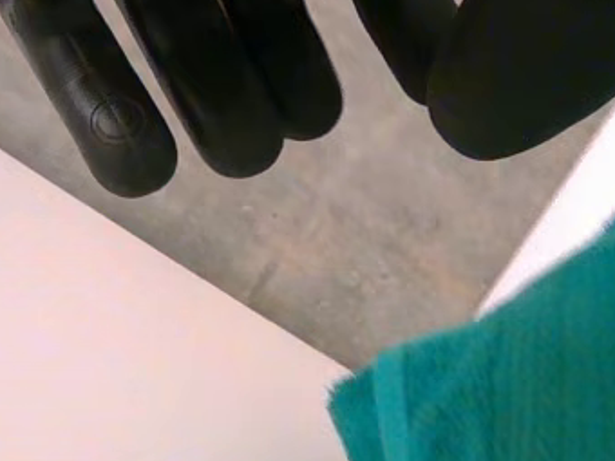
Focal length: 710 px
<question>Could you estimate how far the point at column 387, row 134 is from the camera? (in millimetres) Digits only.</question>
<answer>478</answer>
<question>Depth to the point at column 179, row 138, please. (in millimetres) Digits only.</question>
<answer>477</answer>
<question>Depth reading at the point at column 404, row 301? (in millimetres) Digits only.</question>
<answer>497</answer>
